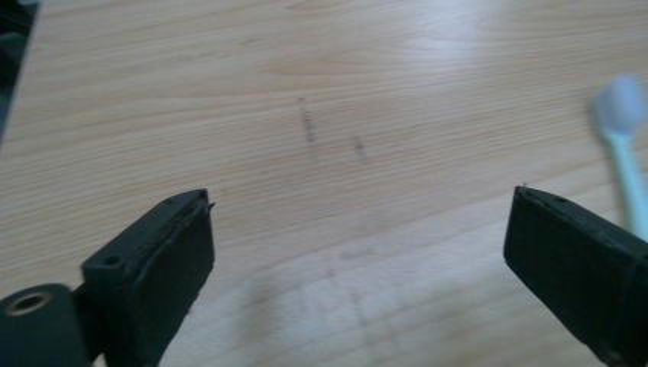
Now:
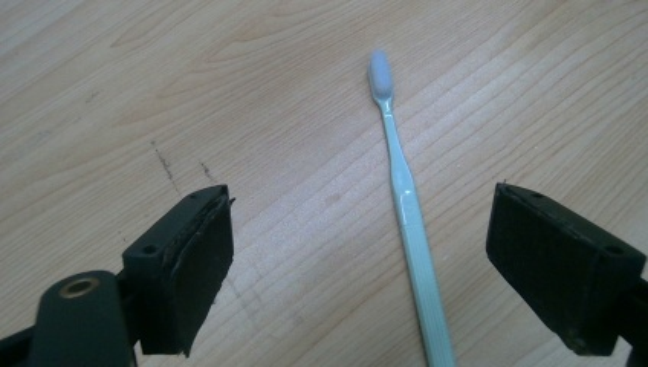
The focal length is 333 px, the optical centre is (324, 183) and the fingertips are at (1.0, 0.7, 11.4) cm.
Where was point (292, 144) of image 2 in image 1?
[481, 152]
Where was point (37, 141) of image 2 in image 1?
[173, 63]
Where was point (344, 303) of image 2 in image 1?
out of view
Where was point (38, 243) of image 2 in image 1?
[119, 161]
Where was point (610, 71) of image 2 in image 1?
out of view
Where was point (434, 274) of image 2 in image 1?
out of view
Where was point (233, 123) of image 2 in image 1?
[406, 108]
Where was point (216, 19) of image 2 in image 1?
[407, 14]
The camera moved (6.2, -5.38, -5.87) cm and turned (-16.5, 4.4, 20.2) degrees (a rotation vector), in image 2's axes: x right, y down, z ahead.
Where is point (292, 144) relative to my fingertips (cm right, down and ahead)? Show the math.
Match in image 1: (481, 152)
Lens distortion: small
With the camera's turn undone = (481, 152) rotated by (16.5, -4.4, -20.2) degrees = (425, 1)
Disparity in y = 1 - 144 = -143 px
Pixels from centre = 1 - 183 = -182 px
Depth = (focal length * move down - pixels from centre * move ahead) / disparity = (333 * (-5.38) - (-182) * (-5.87)) / (-143) = (-1791.54 - 1068.34) / (-143) = -2859.88 / (-143) = 20.0 cm
Right of the camera = (x - centre x) * depth / focal length = (292 - 324) * 20.0 / 333 = -1.9 cm
Down from the camera = (y - centre y) * depth / focal length = (144 - 183) * 20.0 / 333 = -2.3 cm
From the fingertips = (right, down, depth) - fingertips = (-1.9, -2.3, 20.0) - (1.0, 0.7, 11.4) = (-2.9, -3.0, 8.6) cm
Between the fingers? no
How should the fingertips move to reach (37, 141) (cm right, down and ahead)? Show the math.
Match in image 1: (173, 63)
Lens distortion: small
With the camera's turn undone = (173, 63) rotated by (16.5, -4.4, -20.2) degrees = (60, 13)
Disparity in y = 13 - 141 = -128 px
Pixels from centre = 13 - 183 = -170 px
Depth = (focal length * move down - pixels from centre * move ahead) / disparity = (333 * (-5.38) - (-170) * (-5.87)) / (-128) = (-1791.54 - 997.9) / (-128) = -2789.44 / (-128) = 21.8 cm
Right of the camera: about -19.0 cm
Down from the camera: about -2.8 cm
From the fingertips = (right, down, depth) - fingertips = (-19.0, -2.8, 21.8) - (1.0, 0.7, 11.4) = (-20.0, -3.5, 10.4) cm
Between the fingers? no
